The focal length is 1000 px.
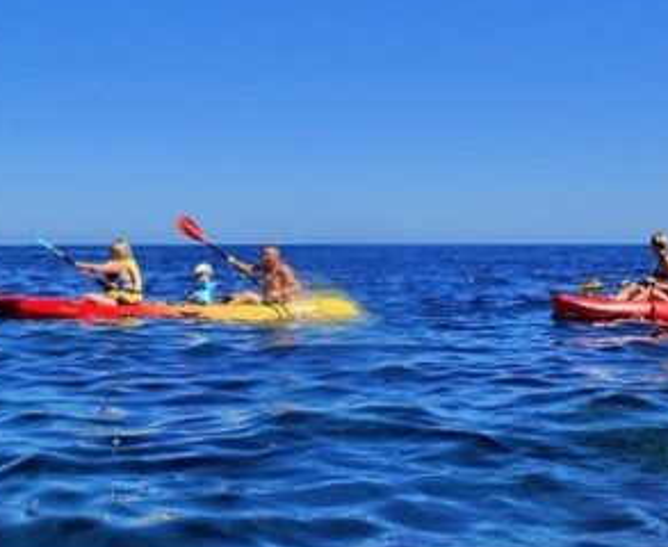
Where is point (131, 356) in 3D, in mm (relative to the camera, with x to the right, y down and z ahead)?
(-2958, 1211, 14427)

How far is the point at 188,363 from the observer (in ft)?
45.5

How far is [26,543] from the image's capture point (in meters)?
5.58

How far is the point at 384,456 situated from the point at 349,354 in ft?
22.4

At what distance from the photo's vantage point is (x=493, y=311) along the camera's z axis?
25.2 m

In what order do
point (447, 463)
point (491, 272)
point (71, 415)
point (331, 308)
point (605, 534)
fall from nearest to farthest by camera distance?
point (605, 534) → point (447, 463) → point (71, 415) → point (331, 308) → point (491, 272)

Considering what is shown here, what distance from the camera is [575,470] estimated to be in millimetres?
7776

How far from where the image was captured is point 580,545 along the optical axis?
19.3 feet

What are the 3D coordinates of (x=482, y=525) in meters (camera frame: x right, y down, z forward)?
(0.88, 1.52, 6.29)

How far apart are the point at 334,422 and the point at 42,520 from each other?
391cm

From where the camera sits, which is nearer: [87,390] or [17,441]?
[17,441]

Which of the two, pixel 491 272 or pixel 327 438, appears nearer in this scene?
pixel 327 438

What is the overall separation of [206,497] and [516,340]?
38.0 feet

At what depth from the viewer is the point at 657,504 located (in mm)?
6825

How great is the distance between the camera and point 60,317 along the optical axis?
1906cm

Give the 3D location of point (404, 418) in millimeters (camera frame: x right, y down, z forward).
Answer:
(661, 1379, 9805)

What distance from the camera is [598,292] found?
21.5 metres

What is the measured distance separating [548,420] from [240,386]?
3685 millimetres

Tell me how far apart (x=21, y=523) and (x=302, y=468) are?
92.3 inches

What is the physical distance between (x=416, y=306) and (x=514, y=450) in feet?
60.6

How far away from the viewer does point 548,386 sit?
1204cm

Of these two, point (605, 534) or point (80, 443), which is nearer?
point (605, 534)

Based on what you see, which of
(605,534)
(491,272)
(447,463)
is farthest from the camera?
(491,272)
